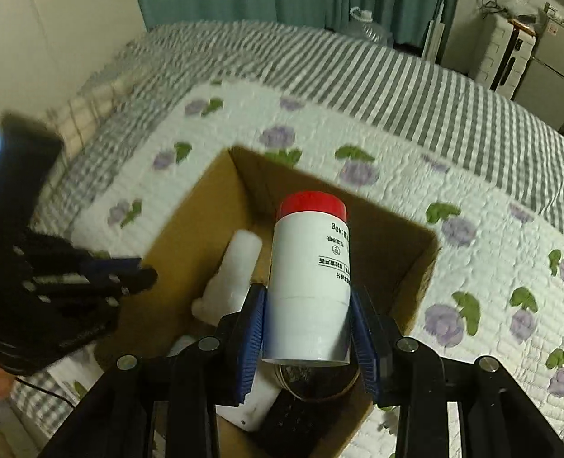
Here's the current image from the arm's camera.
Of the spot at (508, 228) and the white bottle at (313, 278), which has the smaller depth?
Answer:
The white bottle at (313, 278)
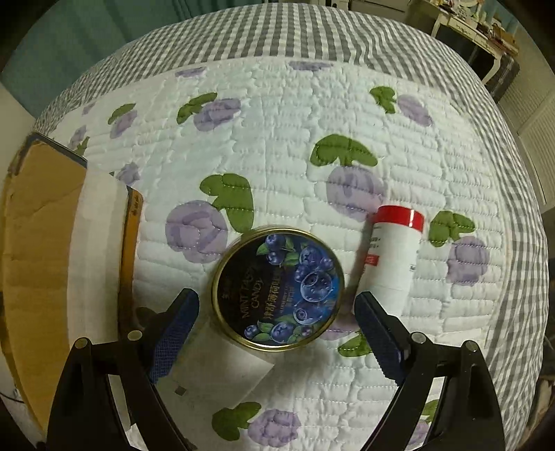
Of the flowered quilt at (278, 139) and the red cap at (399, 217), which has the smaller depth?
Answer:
The red cap
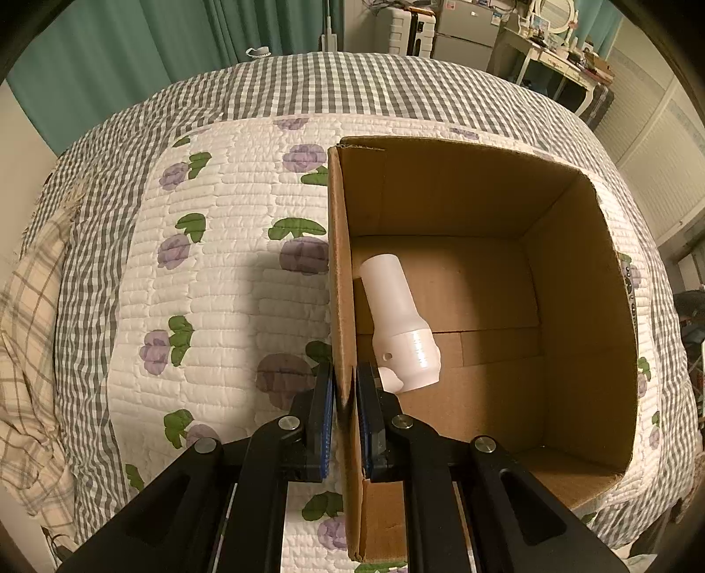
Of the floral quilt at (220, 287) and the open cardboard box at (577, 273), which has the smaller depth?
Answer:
The open cardboard box
